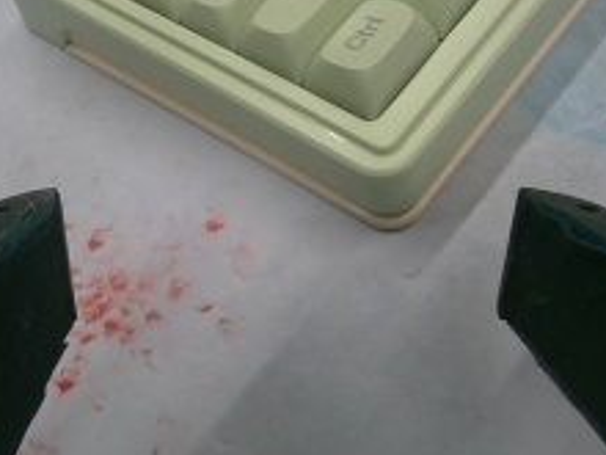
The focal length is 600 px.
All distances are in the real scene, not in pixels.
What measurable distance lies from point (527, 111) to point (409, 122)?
0.118ft

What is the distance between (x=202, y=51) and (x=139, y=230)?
4.6 cm

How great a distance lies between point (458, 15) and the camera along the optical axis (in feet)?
0.414

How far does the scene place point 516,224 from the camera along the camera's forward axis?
98 millimetres

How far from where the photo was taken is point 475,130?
132 millimetres

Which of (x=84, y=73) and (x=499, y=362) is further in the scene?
(x=84, y=73)

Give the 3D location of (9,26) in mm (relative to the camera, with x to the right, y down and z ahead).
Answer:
(-101, -69, 202)

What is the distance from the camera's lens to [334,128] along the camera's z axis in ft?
0.396

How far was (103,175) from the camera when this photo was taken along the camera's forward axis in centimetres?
15.9

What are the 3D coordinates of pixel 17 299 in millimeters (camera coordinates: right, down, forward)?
(-41, 10, 82)

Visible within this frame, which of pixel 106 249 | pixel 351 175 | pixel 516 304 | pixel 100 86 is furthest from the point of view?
pixel 100 86

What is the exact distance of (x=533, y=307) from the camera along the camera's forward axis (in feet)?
0.313

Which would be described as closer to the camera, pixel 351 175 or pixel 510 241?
pixel 510 241

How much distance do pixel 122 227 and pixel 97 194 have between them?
14 millimetres

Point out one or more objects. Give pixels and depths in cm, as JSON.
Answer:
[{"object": "Ctrl key", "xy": [367, 51], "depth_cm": 11.8}]

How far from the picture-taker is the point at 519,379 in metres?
0.111

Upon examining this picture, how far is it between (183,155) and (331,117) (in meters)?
0.051

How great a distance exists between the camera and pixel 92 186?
158mm
